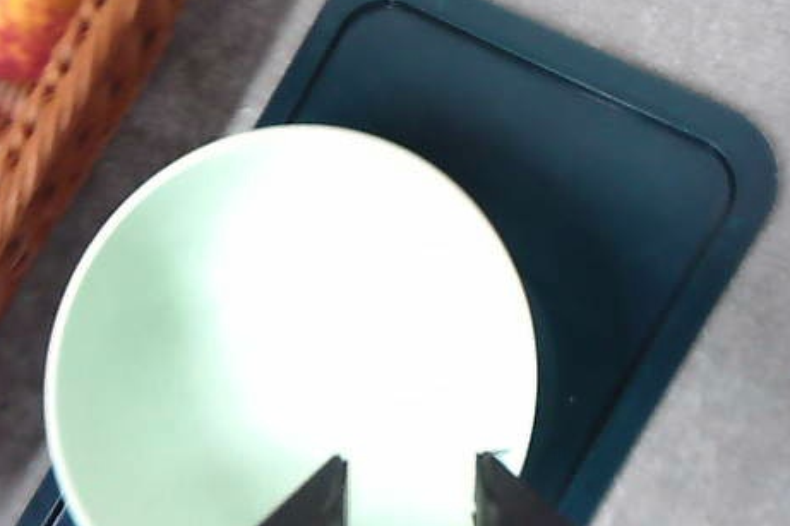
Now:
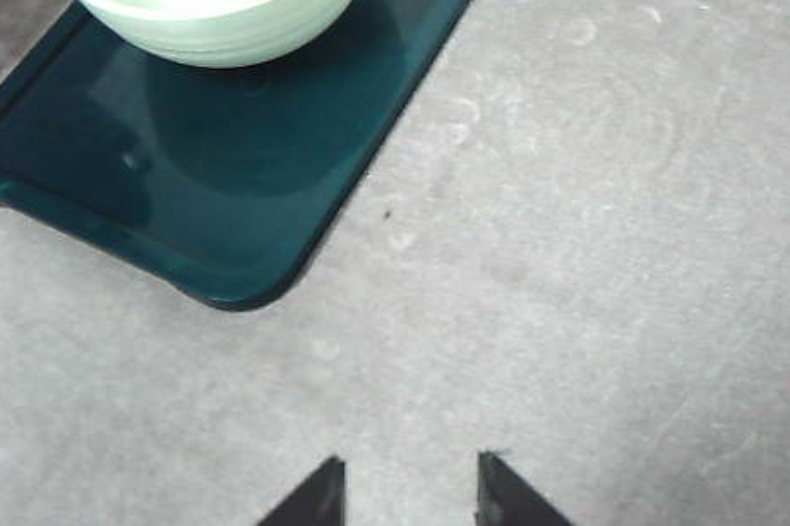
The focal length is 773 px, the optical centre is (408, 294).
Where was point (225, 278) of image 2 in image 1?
out of view
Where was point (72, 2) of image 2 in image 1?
hidden
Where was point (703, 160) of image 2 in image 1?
out of view
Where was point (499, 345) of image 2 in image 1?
out of view
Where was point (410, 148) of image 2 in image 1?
out of view
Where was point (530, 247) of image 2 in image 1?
out of view
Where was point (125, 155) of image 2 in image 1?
out of view
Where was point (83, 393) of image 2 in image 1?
out of view
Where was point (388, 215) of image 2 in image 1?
out of view
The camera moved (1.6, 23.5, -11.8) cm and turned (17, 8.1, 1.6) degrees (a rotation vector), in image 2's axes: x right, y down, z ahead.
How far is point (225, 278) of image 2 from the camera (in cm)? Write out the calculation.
In image 1: out of view, so can't triangulate
Depth ≈ 28.6 cm
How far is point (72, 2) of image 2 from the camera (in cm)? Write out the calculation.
In image 1: hidden, so can't triangulate
Depth ≈ 36.0 cm
